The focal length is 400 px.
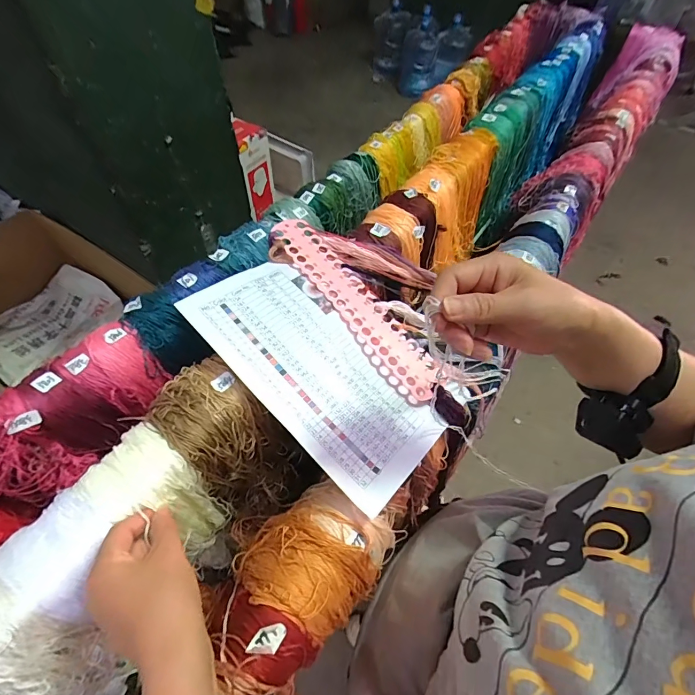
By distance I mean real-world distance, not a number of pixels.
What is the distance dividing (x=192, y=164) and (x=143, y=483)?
97.3cm

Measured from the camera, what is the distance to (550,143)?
4.245 ft

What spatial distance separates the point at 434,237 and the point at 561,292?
1.361 feet

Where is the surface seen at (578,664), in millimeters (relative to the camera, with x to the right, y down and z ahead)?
(103, 141, 176)

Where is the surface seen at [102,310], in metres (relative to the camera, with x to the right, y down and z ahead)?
(-0.886, -0.135, 1.434)

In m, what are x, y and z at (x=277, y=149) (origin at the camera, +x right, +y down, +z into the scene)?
(-0.279, -0.793, 1.585)

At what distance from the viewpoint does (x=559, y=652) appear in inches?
7.32

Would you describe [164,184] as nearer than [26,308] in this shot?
Yes

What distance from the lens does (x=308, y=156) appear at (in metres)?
1.606

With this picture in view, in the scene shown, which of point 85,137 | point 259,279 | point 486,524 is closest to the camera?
point 486,524

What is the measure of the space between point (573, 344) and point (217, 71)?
43.00 inches

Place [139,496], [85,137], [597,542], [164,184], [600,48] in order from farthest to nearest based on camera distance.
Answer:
[600,48], [164,184], [85,137], [139,496], [597,542]

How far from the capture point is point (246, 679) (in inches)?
11.88

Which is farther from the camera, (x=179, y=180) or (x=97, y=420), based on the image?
(x=179, y=180)

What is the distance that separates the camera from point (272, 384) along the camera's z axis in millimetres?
411

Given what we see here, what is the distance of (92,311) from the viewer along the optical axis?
56.70 inches

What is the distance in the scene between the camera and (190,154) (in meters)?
1.047

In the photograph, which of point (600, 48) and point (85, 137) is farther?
point (600, 48)

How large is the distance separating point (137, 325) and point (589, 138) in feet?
3.684

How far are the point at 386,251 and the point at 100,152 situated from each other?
0.758 meters

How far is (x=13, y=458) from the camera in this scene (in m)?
0.442

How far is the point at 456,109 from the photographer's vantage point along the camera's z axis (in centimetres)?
107.3

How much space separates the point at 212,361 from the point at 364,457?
0.193 m
